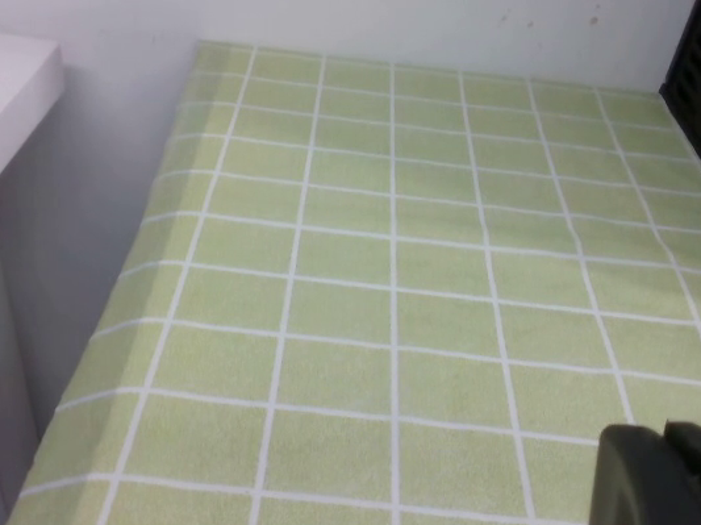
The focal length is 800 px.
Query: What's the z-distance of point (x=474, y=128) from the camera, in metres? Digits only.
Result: 0.528
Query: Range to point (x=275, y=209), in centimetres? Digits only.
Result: 42.5
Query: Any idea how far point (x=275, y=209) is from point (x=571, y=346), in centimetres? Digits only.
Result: 16.7
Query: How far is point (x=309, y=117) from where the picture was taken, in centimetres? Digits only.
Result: 51.5
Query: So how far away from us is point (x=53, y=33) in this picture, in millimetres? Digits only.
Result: 592
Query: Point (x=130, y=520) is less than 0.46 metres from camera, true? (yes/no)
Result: yes
